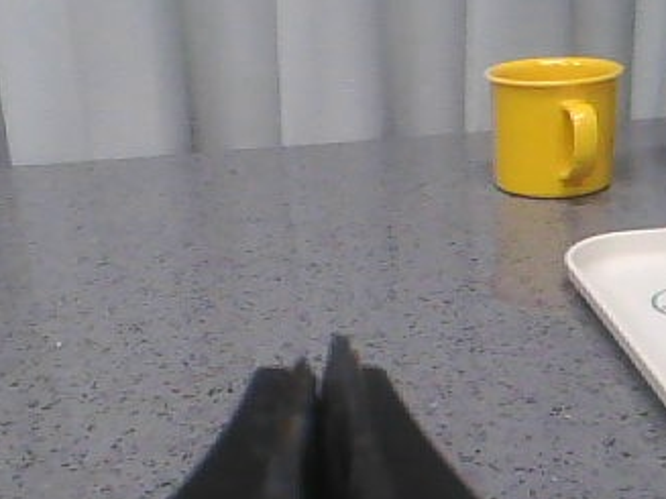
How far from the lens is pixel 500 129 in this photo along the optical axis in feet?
1.86

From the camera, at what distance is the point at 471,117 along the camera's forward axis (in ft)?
2.39

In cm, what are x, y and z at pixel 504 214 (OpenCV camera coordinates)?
(9.2, -1.9, 53.9)

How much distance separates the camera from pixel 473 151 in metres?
0.67

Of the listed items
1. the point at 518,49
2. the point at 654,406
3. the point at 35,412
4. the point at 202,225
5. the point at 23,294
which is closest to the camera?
the point at 654,406

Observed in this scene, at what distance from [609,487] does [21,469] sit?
0.598 ft

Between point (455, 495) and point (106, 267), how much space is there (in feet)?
1.41

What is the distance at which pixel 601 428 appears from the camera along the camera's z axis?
0.32 m

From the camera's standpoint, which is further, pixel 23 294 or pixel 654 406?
pixel 23 294

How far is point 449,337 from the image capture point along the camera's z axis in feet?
1.30

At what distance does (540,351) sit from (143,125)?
0.41m

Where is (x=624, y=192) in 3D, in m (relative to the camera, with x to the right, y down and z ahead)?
(0.164, -0.032, 0.565)

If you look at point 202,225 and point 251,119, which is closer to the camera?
point 202,225

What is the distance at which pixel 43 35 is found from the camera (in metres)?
0.68

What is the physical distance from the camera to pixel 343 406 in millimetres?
110

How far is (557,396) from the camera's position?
1.132ft

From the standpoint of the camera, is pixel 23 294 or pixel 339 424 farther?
pixel 23 294

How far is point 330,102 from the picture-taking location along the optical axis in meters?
0.71

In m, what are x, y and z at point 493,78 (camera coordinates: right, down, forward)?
(0.090, -0.096, 0.557)

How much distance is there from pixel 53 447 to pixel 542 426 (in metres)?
0.16

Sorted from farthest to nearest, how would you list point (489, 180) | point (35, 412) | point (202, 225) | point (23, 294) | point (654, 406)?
point (489, 180), point (202, 225), point (23, 294), point (35, 412), point (654, 406)

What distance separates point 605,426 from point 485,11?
436 mm

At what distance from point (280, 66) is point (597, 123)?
252 mm
